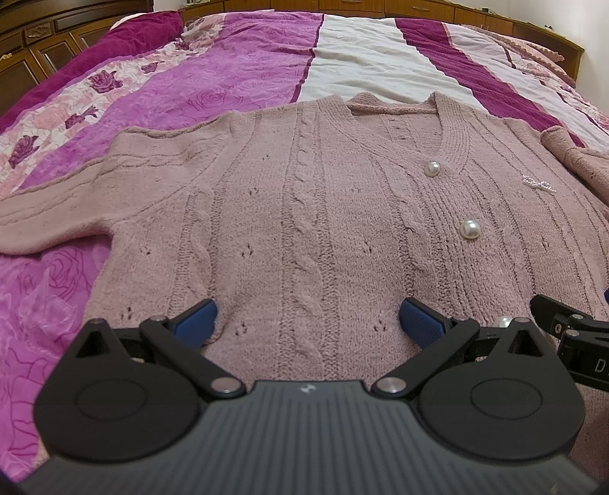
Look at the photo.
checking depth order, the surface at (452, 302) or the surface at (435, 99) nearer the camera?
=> the surface at (452, 302)
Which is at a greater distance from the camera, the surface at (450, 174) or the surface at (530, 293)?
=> the surface at (450, 174)
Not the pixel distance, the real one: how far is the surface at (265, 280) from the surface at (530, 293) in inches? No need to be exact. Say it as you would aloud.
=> six inches
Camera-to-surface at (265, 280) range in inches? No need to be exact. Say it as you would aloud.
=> six inches
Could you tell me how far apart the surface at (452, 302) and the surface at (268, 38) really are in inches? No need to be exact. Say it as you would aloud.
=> thirty-five inches
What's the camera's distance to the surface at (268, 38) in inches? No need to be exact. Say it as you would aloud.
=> twenty-nine inches
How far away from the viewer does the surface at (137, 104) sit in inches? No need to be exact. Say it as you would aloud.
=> sixteen inches
